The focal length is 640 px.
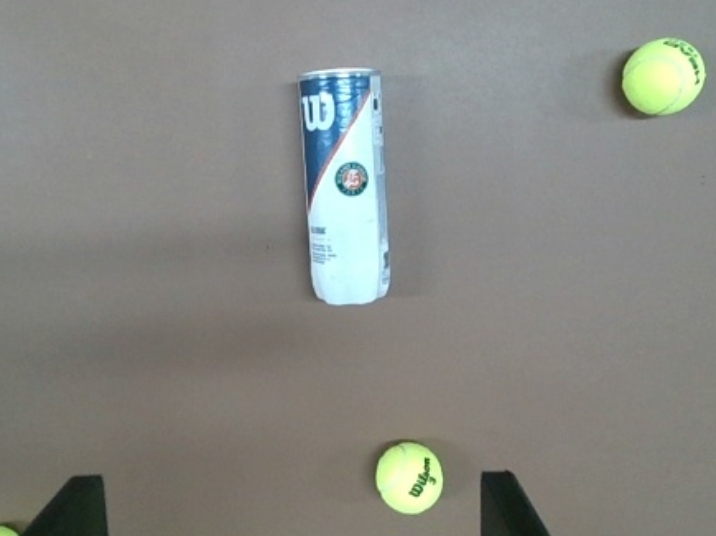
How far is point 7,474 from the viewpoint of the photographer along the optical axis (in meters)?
0.699

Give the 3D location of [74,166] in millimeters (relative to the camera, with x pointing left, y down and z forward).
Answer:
(284, -102, 624)

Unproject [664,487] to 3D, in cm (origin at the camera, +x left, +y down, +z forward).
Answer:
(-32.8, 23.6, 69.7)

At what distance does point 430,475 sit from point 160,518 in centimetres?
31.0

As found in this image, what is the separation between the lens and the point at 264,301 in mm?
656

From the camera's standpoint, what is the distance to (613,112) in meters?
0.612

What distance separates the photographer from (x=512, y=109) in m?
0.612

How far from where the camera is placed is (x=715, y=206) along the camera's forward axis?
2.070ft

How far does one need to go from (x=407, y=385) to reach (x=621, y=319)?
0.749 feet

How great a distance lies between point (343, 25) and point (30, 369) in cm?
48.4

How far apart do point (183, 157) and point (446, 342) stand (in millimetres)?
327

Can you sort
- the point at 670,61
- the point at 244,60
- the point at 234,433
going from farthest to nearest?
the point at 234,433
the point at 244,60
the point at 670,61

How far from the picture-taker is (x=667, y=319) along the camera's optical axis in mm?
657

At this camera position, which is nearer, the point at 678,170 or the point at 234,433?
the point at 678,170

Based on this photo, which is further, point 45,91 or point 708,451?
point 708,451

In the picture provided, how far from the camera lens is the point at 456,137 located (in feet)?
2.031

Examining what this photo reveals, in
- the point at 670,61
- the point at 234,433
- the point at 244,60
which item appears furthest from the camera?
the point at 234,433

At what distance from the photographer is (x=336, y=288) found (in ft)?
1.919

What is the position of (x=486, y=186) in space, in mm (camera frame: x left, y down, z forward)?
(-126, -80, 629)

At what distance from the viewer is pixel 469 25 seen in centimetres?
59.5

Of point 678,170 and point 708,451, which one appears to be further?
point 708,451

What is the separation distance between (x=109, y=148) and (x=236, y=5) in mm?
187

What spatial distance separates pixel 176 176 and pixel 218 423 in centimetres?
26.6
